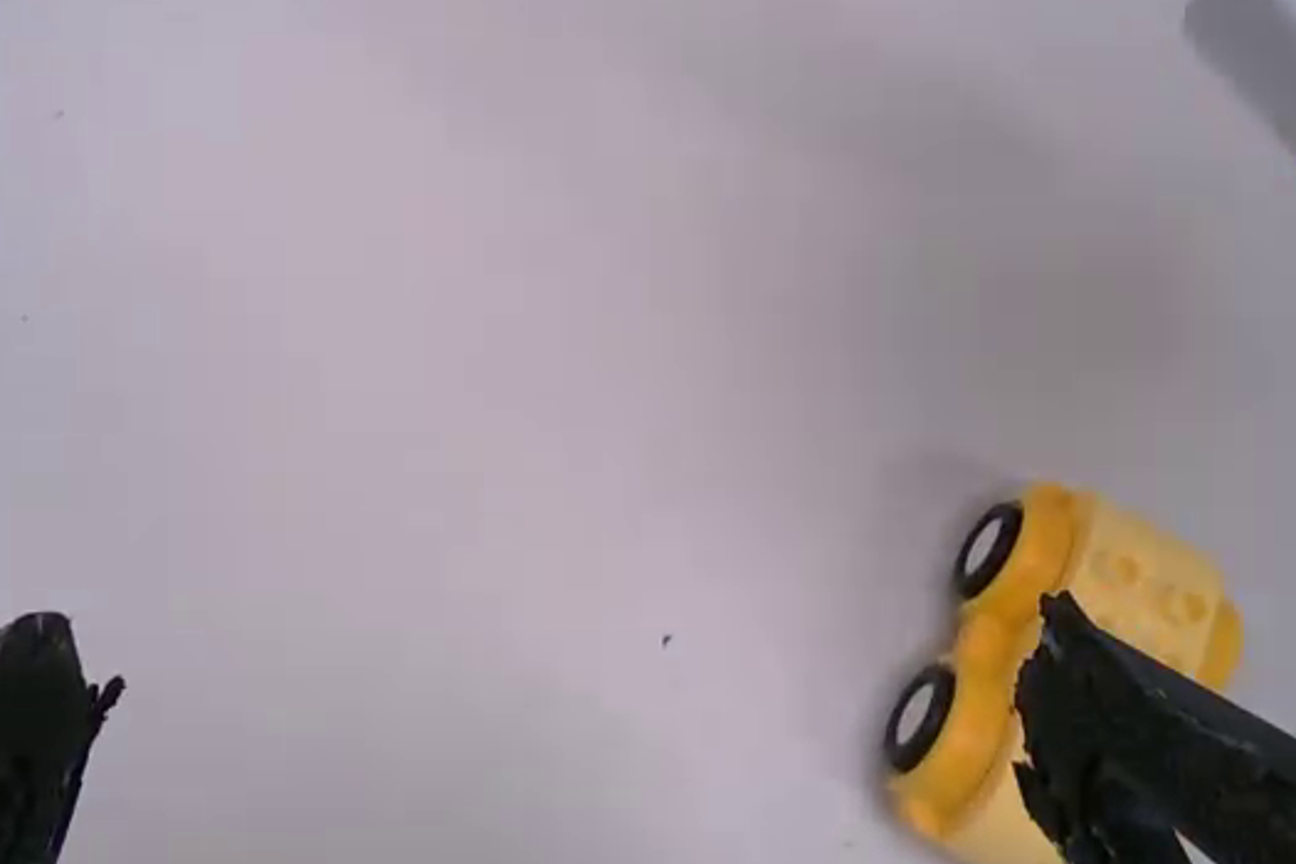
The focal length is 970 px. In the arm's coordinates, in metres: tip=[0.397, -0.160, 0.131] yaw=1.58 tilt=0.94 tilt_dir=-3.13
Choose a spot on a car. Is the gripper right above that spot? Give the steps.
Car: pixel (1141, 571)
Going straight down, the gripper lands at: (552, 764)
Offset right in the picture: about 0.140 m
Offset up in the picture: about 0.039 m
Picture right, in the arm's axes = (cos(yaw), sin(yaw)) = (cos(1.58), sin(1.58)) = (-0.009, 1.000)
Picture up, in the arm's axes = (-sin(yaw), cos(yaw)) = (-1.000, -0.009)
Move = offset right * picture right + offset up * picture up = 0.140 * (-0.009, 1.000) + 0.039 * (-1.000, -0.009) = (-0.040, 0.140) m
Target = tip + move = (0.397, -0.160) + (-0.040, 0.140) = (0.357, -0.020) m
Distance to move = sqrt((-0.040)^2 + 0.140^2) = 0.146 m
Lined up (within 0.02 m)? 0.146 >= 0.02, so no
